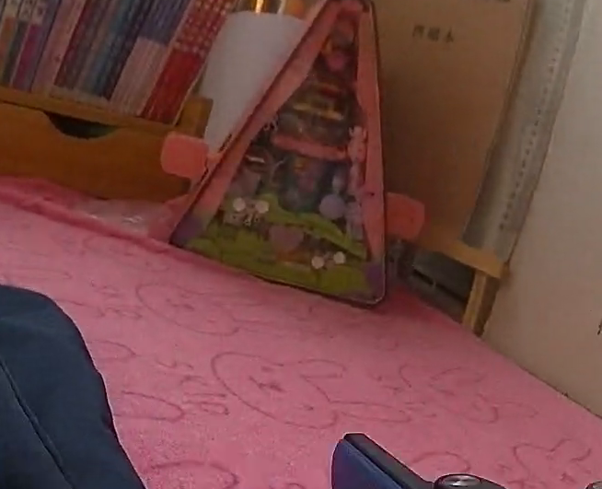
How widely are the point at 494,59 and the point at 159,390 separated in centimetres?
45.1

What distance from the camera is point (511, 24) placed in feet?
1.904

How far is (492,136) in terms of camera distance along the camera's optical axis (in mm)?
589

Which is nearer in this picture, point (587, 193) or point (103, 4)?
point (587, 193)

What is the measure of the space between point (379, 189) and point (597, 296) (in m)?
0.194

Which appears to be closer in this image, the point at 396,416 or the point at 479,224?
the point at 396,416

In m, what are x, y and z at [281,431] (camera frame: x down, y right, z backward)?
(0.078, -0.007, -0.285)

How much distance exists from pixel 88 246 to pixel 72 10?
0.858 ft

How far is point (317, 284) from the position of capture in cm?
53.8

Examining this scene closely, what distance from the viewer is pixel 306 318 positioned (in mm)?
465

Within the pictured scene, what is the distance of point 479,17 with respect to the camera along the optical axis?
60.2 centimetres

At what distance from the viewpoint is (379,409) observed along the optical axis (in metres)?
0.350

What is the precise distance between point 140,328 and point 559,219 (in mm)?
367

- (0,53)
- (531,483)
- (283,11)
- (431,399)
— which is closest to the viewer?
(531,483)

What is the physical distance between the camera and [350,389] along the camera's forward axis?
0.361 m

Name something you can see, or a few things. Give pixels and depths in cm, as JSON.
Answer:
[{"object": "pink bed cover", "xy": [334, 347], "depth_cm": 42.4}]

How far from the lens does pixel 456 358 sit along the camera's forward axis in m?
0.495

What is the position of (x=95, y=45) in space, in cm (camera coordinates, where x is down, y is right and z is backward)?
(-19.3, -19.1, -62.3)
